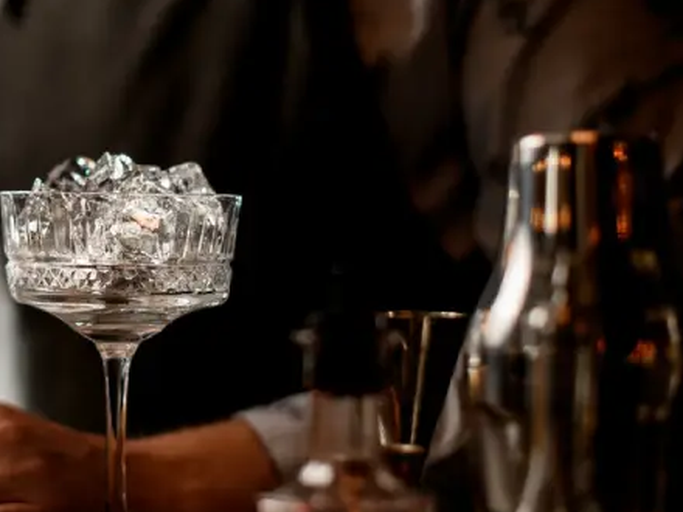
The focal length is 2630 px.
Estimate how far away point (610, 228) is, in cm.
98.4
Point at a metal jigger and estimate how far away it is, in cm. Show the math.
Pixel: (418, 384)
Edges: (402, 477), (429, 312)
Span in pixels = √((429 - 402)² + (477 - 312)²) = 167 px
True span ≈ 7.4 cm
Distance = focal length · true span / span in pixels = 2630 · 7.4 / 167 = 116.5 cm
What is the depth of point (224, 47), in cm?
157.6
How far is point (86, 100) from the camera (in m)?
1.662
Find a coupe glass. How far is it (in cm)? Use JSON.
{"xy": [117, 314], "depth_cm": 116.3}
